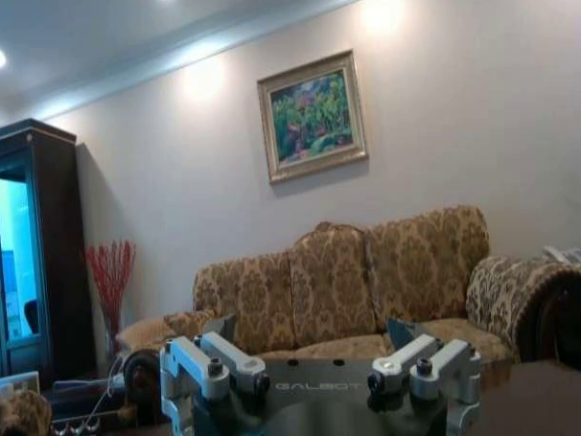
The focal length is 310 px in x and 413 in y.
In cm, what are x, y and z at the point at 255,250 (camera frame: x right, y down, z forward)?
(-28.1, 19.5, 248.8)

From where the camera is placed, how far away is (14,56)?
258.8 centimetres

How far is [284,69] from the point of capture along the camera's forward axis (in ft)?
8.297

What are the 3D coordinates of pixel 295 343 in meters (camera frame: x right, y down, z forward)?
(0.032, 0.612, 2.020)

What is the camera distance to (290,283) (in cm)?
213.6

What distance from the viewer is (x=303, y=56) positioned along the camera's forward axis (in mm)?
2507

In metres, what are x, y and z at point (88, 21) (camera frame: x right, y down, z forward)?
(-1.572, -1.147, 2.426)

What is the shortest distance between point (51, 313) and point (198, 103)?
1.694 meters

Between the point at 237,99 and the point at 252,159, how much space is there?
41.2cm

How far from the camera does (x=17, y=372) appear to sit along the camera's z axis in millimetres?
2414

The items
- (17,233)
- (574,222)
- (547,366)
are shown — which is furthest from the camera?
(17,233)

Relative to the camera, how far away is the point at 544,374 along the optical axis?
2.967 ft

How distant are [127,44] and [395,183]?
2425 mm

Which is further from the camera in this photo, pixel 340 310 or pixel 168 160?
pixel 168 160

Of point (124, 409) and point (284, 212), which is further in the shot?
point (284, 212)

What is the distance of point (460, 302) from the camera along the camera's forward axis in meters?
1.834

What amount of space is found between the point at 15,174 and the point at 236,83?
1.868m

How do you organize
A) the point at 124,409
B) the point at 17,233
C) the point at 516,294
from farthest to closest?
the point at 17,233
the point at 124,409
the point at 516,294

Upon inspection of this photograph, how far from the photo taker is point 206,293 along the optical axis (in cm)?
222.8

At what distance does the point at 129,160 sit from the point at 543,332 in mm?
3004

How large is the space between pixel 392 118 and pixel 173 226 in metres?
1.894

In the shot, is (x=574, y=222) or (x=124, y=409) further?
(x=574, y=222)

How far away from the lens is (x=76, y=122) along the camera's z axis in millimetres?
2943
